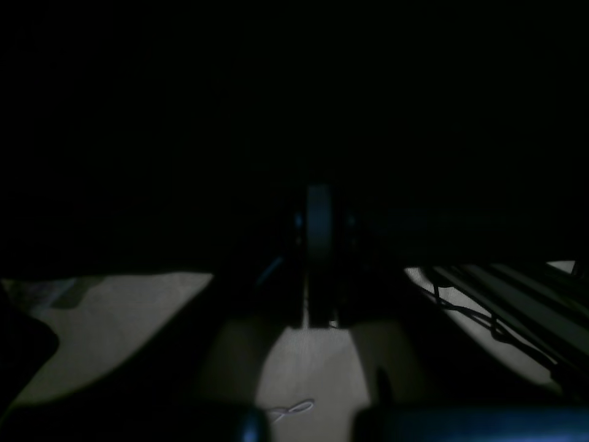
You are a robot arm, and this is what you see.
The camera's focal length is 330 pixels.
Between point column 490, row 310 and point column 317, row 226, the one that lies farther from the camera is point column 490, row 310.
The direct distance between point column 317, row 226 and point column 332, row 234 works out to 0.5 centimetres.
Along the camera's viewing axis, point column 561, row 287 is 29.2 centimetres out.
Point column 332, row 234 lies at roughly 9.4 centimetres from the camera.
